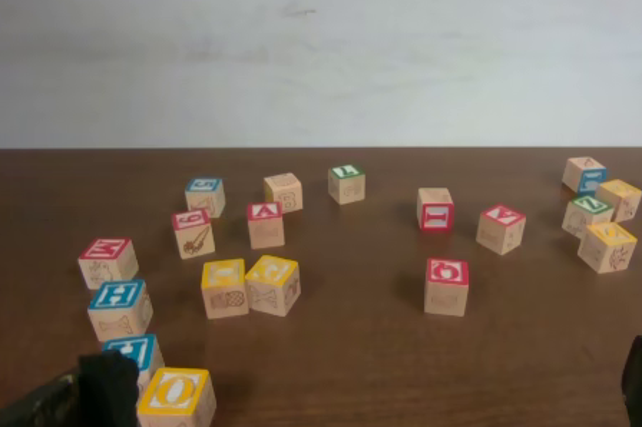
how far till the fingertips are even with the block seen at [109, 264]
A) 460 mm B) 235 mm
B)
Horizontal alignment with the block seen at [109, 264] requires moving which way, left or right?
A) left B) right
A)
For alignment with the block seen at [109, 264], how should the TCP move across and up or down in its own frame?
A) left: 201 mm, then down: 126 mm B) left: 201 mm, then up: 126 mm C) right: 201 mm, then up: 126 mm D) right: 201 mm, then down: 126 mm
A)
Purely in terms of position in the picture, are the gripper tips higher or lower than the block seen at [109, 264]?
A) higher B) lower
B)
